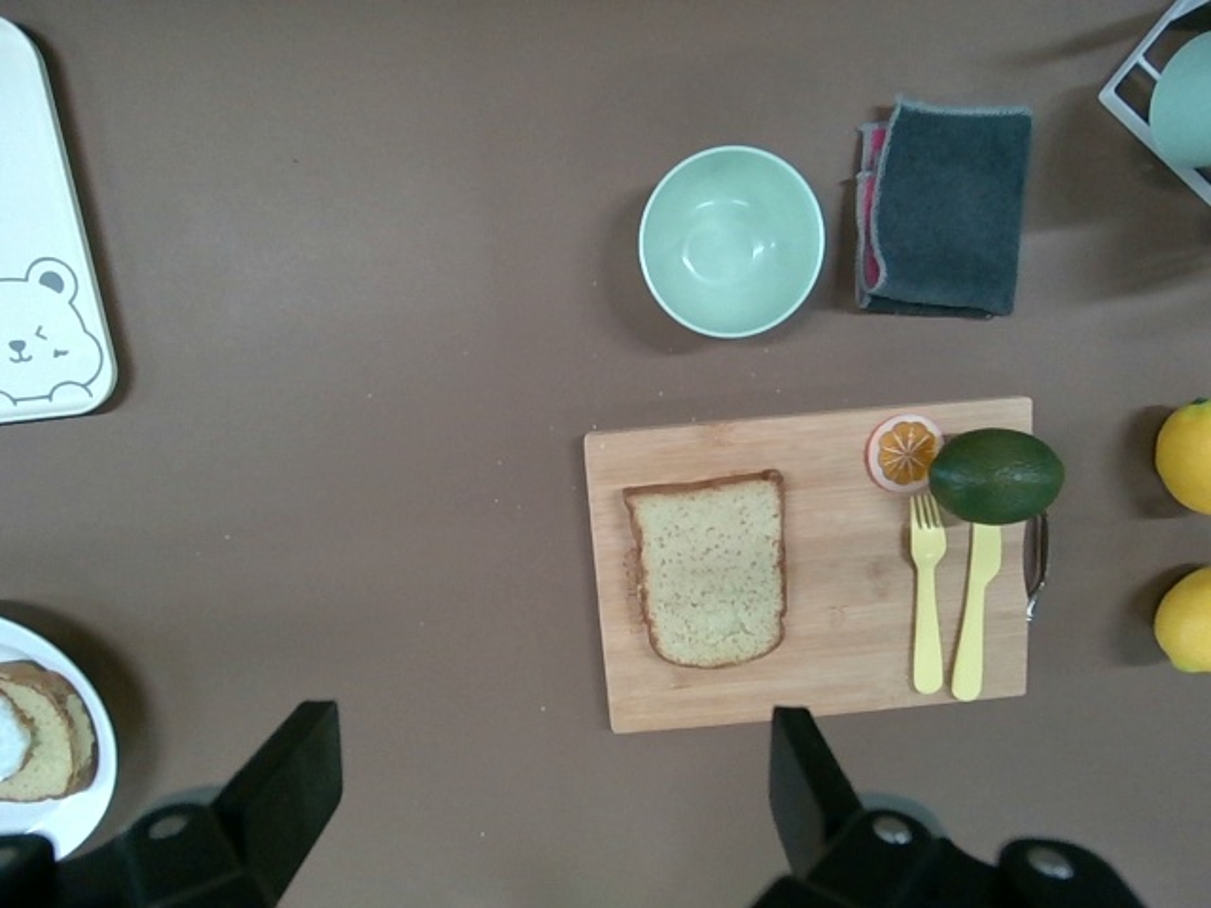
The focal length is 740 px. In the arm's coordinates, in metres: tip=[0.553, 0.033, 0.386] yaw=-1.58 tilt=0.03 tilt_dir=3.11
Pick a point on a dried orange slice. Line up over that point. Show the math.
Dried orange slice: at (905, 443)
Where the gripper would land: (590, 461)
Error right in the picture ≈ 0.227 m
Error up in the picture ≈ 0.011 m
Picture right, in the arm's axes = (cos(yaw), sin(yaw)) = (cos(-1.58), sin(-1.58)) = (-0.009, -1.000)
Picture up, in the arm's axes = (-sin(yaw), cos(yaw)) = (1.000, -0.009)
Move = error right × picture right + error up × picture up = 0.227 × (-0.009, -1.000) + 0.011 × (1.000, -0.009) = (0.009, -0.227) m
New position = tip + move = (0.553, 0.033) + (0.009, -0.227) = (0.562, -0.194) m
Length of the move = √(0.009² + (-0.227)²) = 0.227 m
Lined up already (within 0.02 m)? 0.227 ≥ 0.02, so no
